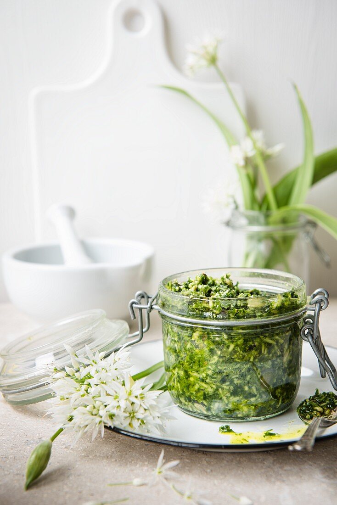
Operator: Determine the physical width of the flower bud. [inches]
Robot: 0.5 in
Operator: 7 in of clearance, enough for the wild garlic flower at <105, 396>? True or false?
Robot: true
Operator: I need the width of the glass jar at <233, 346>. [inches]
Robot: 4.5 in
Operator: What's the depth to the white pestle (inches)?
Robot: 30.0 in
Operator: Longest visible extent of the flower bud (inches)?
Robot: 1.3 in
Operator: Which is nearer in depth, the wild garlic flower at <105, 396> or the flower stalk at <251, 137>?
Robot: the wild garlic flower
